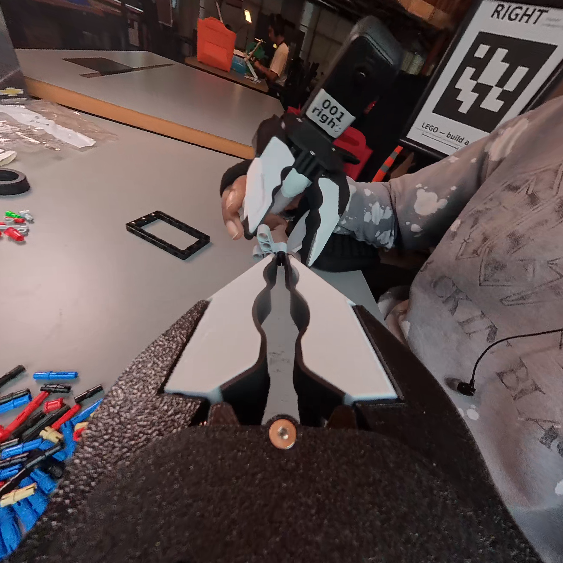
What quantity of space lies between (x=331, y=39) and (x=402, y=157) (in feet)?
18.01

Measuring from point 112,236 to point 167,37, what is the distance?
11.387 feet

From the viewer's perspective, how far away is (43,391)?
0.16 metres

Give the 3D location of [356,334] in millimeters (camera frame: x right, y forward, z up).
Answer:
(26, 82, -18)

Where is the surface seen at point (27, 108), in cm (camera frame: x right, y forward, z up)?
(-44.5, 41.4, 30.4)

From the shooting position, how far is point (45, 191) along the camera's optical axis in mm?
304

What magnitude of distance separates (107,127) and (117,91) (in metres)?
0.17

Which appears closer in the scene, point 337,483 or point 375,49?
point 337,483

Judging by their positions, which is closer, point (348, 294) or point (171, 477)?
point (171, 477)

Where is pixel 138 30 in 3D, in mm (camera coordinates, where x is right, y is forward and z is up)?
(-1997, 3293, 3497)

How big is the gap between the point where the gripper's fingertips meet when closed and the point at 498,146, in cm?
32.6

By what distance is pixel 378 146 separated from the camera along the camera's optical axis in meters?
1.00

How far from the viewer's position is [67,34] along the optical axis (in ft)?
7.90

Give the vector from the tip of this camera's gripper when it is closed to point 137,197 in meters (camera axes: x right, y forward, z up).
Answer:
(-0.216, 0.202, 0.112)

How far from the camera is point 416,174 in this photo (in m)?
0.38

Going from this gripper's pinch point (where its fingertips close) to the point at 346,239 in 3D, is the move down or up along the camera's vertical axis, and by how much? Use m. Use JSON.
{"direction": "up", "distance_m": 0.060}

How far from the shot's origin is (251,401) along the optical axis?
7.70 inches

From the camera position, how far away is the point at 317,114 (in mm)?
223

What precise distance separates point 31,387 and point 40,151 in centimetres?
39.6

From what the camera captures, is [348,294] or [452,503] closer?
[452,503]

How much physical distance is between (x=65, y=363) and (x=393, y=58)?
0.33 meters

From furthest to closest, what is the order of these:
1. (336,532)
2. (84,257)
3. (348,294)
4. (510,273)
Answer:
(348,294) > (84,257) > (510,273) > (336,532)

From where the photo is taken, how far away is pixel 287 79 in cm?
337.3

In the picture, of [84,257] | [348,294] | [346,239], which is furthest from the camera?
[346,239]

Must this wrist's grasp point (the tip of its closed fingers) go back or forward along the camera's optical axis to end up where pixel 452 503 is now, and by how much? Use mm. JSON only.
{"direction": "back", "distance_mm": 110}

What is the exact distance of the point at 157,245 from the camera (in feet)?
0.96

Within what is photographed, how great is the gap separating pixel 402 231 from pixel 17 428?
486mm
